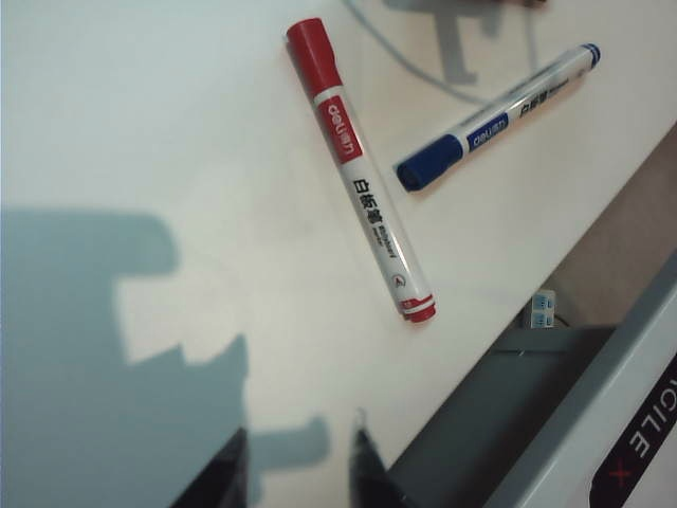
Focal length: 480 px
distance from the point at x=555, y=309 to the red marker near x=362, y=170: 107.4 cm.
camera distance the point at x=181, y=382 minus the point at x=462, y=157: -4.5 cm.
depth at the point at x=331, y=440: 21.2 cm.
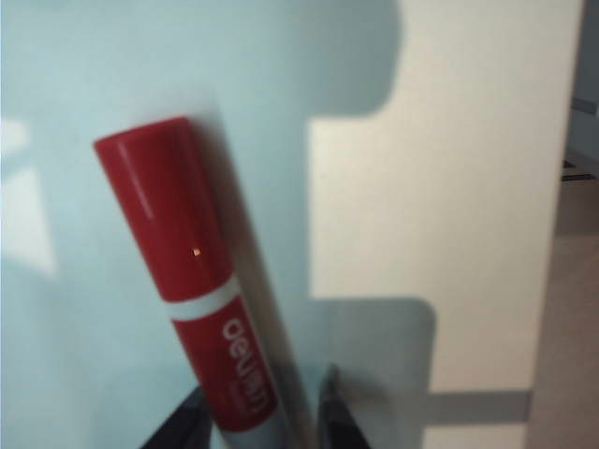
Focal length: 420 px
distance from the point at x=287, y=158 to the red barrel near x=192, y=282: 2.9 cm.
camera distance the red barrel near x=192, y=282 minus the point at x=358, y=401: -2.8 cm.
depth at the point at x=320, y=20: 7.2 cm.
